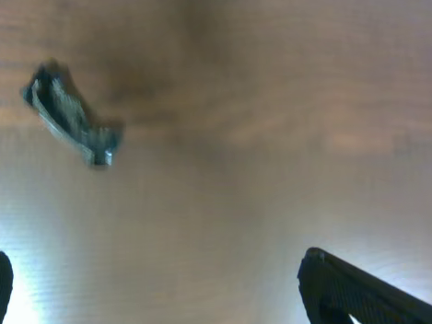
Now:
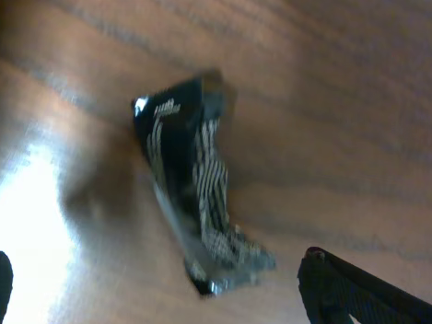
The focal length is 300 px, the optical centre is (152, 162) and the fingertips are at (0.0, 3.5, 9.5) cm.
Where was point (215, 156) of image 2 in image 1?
[65, 94]
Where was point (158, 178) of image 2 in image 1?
[44, 116]
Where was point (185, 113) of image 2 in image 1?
[43, 83]
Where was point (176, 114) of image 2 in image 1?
[39, 84]
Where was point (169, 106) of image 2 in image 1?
[36, 83]
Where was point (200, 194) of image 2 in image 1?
[69, 115]
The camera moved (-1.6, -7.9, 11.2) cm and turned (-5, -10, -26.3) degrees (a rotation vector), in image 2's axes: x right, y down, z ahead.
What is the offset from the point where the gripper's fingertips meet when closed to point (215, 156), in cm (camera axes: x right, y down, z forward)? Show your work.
Same point in image 1: (65, 94)
Lens distortion: small
Corrected for the turn = (65, 94) rotated by (5, 10, 26.3) degrees = (161, 49)
Shift in y = 49 - 156 = -107 px
Pixels from centre = 49 - 162 = -113 px
Depth = (focal length * move down - pixels from centre * move ahead) / shift = (300 * (-7.9) - (-113) * 11.2) / (-107) = (-2370 - (-1265.6)) / (-107) = -1104.4 / (-107) = 10.3 cm
Right of the camera = (x - centre x) * depth / focal length = (215 - 152) * 10.3 / 300 = 2.2 cm
Down from the camera = (y - centre y) * depth / focal length = (156 - 162) * 10.3 / 300 = -0.2 cm
From the fingertips = (right, down, depth) - fingertips = (2.2, -0.2, 10.3) - (0.0, 3.5, 9.5) = (2.2, -3.7, 0.8) cm
Would closing now pinch that exact spot? no
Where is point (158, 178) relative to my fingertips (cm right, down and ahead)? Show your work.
Same point in image 1: (44, 116)
Lens distortion: small
Corrected for the turn = (44, 116) rotated by (5, 10, 26.3) degrees = (133, 61)
Shift in y = 61 - 178 = -117 px
Pixels from centre = 61 - 162 = -101 px
Depth = (focal length * move down - pixels from centre * move ahead) / shift = (300 * (-7.9) - (-101) * 11.2) / (-117) = (-2370 - (-1131.2)) / (-117) = -1238.8 / (-117) = 10.6 cm
Right of the camera = (x - centre x) * depth / focal length = (158 - 152) * 10.6 / 300 = 0.2 cm
Down from the camera = (y - centre y) * depth / focal length = (178 - 162) * 10.6 / 300 = 0.6 cm
From the fingertips = (right, down, depth) - fingertips = (0.2, 0.6, 10.6) - (0.0, 3.5, 9.5) = (0.2, -2.9, 1.1) cm
Would closing now pinch that exact spot? no
